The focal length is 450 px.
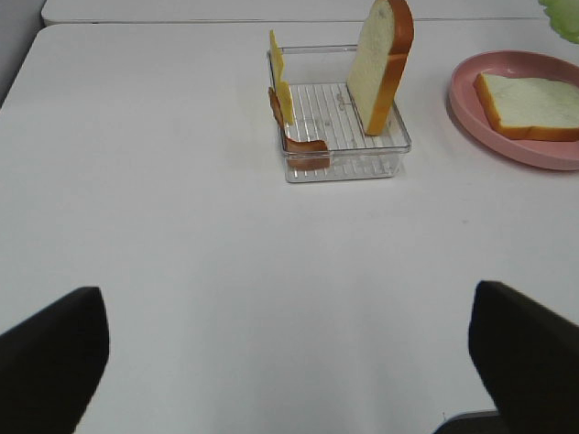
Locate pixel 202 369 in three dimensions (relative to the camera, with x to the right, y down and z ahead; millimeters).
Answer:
(-67, 117, 356)

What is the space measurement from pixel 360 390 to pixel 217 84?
16.02 inches

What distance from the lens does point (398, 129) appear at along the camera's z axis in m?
0.500

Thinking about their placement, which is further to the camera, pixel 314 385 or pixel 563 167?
pixel 563 167

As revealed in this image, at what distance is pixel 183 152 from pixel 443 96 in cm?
34.2

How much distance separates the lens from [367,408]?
1.124ft

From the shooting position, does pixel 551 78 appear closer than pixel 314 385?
No

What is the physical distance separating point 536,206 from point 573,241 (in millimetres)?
48

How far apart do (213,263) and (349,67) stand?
33.0 cm

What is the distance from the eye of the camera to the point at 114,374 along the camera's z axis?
0.351 m

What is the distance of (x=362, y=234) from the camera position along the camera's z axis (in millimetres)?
442

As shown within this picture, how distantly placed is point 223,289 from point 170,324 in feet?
0.170

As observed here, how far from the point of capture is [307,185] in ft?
1.575

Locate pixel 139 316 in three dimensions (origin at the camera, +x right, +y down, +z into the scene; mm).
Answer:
(-124, 82, 380)

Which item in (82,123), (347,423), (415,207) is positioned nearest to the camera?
(347,423)

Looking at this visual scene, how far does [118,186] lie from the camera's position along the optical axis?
0.466 m

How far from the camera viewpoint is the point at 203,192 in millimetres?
467

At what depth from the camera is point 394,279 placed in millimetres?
412

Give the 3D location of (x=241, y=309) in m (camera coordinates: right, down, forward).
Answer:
(-0.041, 0.078, 0.388)

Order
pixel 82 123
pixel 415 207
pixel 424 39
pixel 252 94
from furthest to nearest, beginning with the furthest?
pixel 424 39
pixel 252 94
pixel 82 123
pixel 415 207

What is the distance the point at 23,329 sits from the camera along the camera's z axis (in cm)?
9.4

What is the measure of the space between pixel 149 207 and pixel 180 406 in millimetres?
195

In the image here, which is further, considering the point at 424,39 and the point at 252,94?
the point at 424,39
